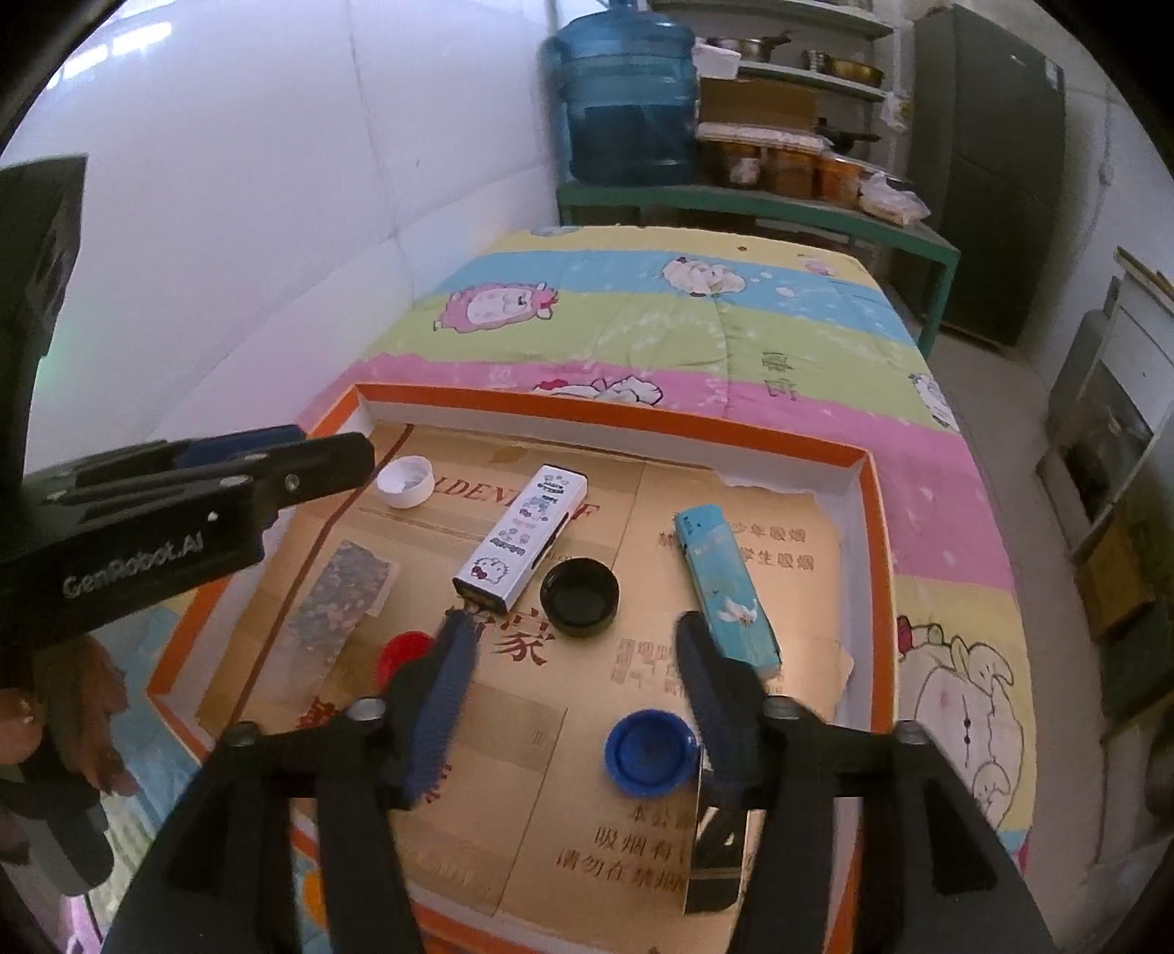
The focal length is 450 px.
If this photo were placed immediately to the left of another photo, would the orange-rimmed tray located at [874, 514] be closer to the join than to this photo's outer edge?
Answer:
yes
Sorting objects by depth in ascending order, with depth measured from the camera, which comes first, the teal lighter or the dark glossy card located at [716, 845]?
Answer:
the dark glossy card
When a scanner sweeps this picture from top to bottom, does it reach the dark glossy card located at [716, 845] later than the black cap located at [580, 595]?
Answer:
yes
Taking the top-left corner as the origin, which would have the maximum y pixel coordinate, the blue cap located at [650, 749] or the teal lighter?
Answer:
the blue cap
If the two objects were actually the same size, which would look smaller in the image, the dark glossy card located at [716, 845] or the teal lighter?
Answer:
the teal lighter
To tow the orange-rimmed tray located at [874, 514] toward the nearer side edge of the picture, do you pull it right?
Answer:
yes
